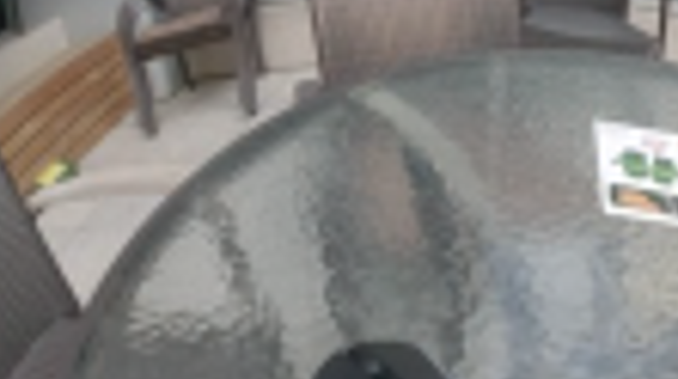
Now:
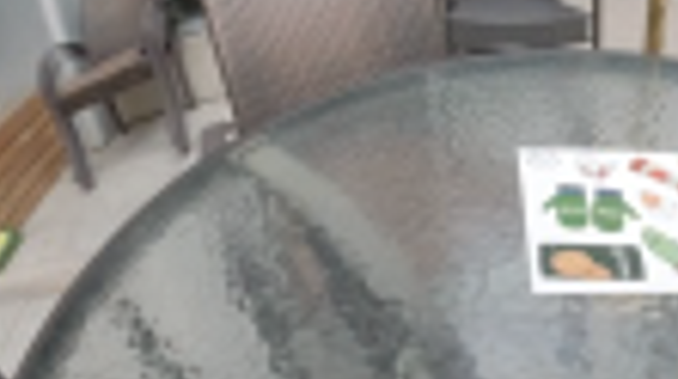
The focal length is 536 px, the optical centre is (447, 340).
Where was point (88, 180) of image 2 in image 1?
[151, 127]
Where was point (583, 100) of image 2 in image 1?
[648, 96]
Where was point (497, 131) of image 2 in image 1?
[578, 106]
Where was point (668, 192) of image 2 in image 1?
out of view
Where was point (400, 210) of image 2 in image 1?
[500, 148]
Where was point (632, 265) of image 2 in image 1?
out of view
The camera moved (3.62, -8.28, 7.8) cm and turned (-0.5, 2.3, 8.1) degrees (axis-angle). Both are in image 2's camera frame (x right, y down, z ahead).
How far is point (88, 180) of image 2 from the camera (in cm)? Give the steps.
Match in image 1: (151, 127)
Lens distortion: too large to triangulate
Estimated depth ≈ 198.7 cm
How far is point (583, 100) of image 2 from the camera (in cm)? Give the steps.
Match in image 1: (648, 96)
Lens distortion: too large to triangulate
Estimated depth ≈ 44.1 cm
